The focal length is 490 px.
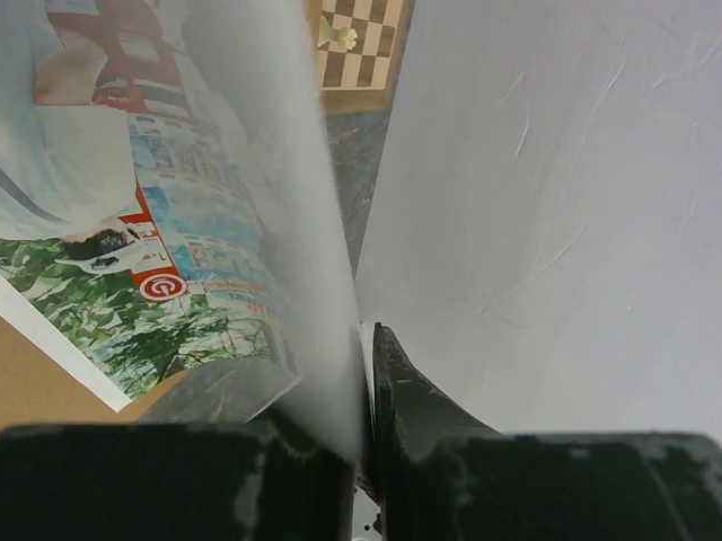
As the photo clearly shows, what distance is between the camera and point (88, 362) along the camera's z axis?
1.051 feet

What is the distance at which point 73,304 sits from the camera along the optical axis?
274 mm

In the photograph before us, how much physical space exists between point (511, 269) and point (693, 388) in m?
0.278

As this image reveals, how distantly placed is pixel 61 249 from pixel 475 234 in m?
0.553

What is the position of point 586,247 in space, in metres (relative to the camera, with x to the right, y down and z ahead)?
(0.293, -0.030, 0.628)

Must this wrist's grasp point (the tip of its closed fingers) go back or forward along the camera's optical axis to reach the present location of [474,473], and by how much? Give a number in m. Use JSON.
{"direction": "back", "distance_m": 0.118}

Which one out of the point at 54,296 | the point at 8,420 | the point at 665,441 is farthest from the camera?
the point at 8,420

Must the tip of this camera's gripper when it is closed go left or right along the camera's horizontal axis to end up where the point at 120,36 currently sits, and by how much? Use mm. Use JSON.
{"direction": "left", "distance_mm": 67}

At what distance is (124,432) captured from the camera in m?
0.034

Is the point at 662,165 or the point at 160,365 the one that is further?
the point at 662,165

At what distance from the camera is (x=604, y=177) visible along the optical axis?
0.592 m

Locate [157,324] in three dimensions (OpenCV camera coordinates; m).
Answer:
(-0.136, 0.036, 0.330)

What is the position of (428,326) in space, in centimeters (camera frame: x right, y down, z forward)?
(10.8, 8.9, 77.9)

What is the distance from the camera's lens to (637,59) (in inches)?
21.09

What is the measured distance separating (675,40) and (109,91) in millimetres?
586

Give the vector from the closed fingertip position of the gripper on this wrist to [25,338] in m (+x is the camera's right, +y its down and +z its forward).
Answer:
(-0.184, 0.018, 0.118)

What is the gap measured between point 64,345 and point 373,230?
20.45 inches

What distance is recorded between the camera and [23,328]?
26.3 centimetres

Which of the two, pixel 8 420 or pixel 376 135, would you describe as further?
pixel 376 135

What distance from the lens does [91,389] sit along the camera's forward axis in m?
0.337

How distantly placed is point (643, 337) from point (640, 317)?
0.030 m

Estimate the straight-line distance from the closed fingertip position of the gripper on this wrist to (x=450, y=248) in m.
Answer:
0.584

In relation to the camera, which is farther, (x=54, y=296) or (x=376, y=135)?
(x=376, y=135)

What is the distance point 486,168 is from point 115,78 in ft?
1.864

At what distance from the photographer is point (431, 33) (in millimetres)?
627

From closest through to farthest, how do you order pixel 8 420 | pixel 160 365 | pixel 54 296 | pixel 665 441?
pixel 665 441 → pixel 54 296 → pixel 8 420 → pixel 160 365

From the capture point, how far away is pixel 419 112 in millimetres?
669
